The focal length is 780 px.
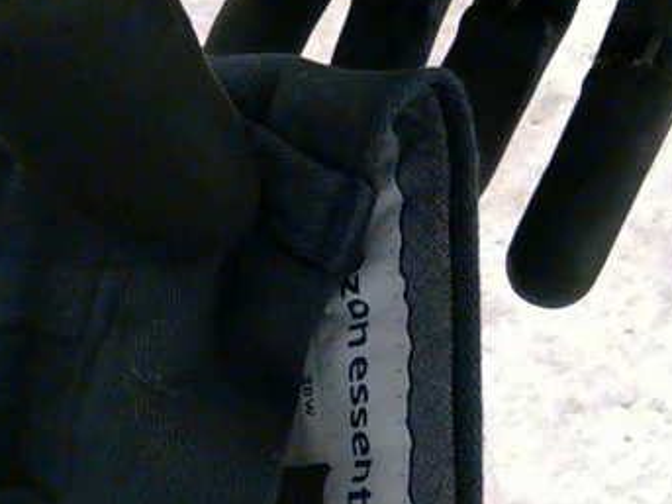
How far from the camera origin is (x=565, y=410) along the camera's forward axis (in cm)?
65.0

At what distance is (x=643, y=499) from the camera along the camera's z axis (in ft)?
2.065

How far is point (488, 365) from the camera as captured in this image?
0.669 metres

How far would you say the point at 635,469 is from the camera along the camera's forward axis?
2.074ft

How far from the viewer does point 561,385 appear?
65.2cm

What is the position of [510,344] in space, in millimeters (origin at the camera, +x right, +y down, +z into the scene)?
(150, 80, 666)

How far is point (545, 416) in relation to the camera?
0.654 metres

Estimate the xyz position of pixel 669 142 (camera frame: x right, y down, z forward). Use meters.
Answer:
(0.273, -0.090, 0.642)

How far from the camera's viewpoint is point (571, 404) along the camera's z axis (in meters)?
0.649

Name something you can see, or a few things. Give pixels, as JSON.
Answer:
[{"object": "white sewn-in label", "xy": [361, 448]}, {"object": "waistband", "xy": [171, 446]}]

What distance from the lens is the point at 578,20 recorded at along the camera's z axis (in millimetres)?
667
